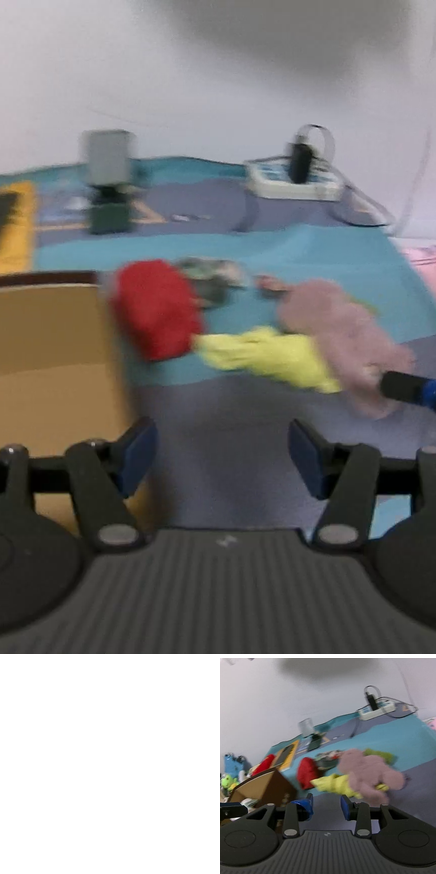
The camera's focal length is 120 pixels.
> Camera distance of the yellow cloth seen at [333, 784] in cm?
29.7 centimetres
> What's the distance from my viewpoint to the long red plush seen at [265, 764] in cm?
66.2 centimetres
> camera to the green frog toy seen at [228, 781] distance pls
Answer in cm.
76.1 centimetres
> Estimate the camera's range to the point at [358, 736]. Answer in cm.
46.3 centimetres
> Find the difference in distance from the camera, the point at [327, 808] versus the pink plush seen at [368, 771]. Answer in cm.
5.0 centimetres
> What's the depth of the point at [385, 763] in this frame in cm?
24.7 centimetres
